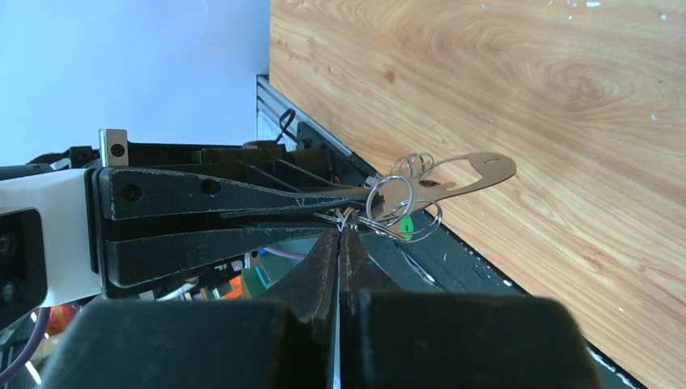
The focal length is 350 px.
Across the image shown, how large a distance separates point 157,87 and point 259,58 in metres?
0.199

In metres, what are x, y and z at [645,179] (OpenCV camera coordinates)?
(0.187, -0.008, 0.210)

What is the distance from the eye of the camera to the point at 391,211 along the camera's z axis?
163 mm

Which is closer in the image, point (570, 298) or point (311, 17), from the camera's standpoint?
point (570, 298)

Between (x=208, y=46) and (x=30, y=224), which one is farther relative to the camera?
(x=208, y=46)

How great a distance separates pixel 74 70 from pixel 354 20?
46.7cm

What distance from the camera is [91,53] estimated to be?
1.814 ft

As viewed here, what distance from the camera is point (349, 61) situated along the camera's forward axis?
44.3 cm

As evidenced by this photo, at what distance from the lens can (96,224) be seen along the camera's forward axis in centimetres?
15.1

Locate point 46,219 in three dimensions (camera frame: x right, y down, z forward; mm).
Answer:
(-124, 11, 145)

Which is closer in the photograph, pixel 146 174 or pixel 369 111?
pixel 146 174

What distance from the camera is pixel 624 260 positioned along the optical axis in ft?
0.747

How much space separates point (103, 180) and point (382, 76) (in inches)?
12.49

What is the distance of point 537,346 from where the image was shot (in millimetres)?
31

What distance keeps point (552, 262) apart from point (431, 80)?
0.630 ft

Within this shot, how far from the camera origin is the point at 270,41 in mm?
633

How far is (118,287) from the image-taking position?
0.153m
